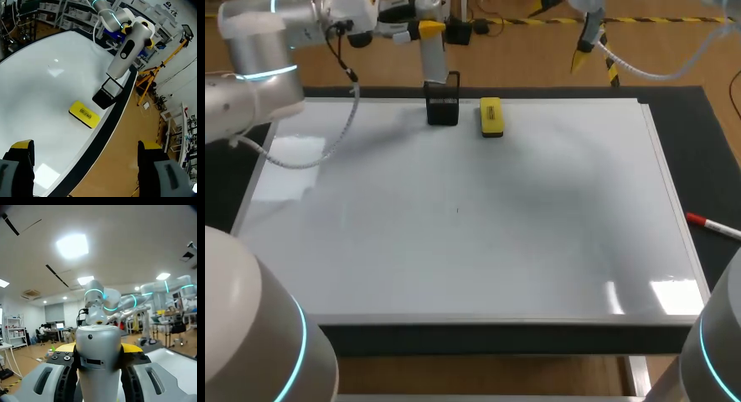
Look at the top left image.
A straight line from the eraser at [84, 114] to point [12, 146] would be 257 mm long.
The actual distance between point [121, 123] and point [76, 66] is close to 1194 mm.
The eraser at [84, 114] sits 311 mm from the camera.
